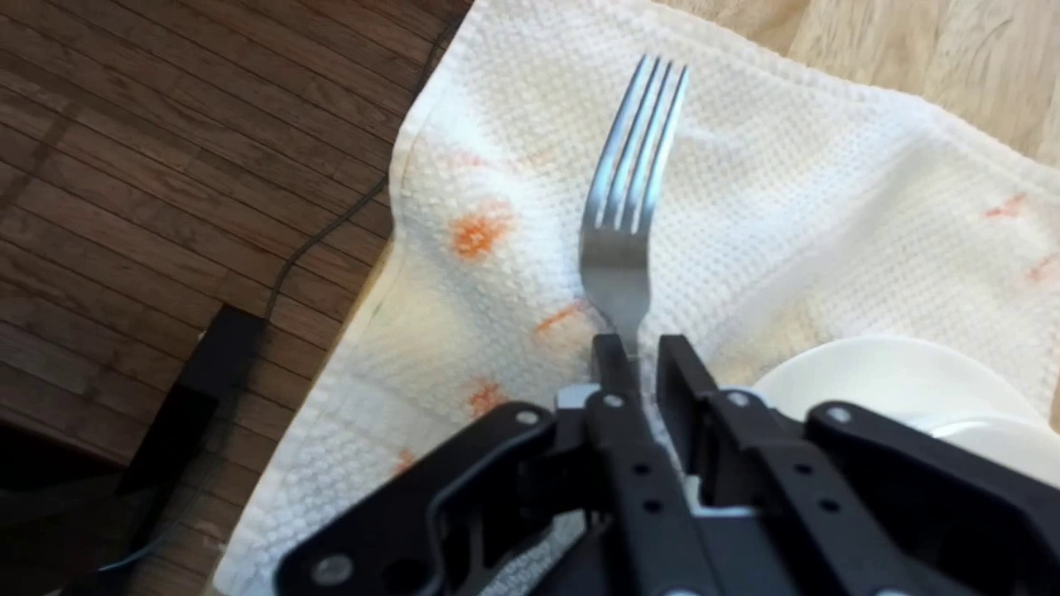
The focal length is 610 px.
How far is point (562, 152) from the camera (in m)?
0.230
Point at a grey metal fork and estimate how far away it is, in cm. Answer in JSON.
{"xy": [620, 249], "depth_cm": 20.8}
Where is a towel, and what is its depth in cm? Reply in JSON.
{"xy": [473, 348], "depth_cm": 21.3}
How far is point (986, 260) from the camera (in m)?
0.257
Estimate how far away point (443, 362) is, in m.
0.212
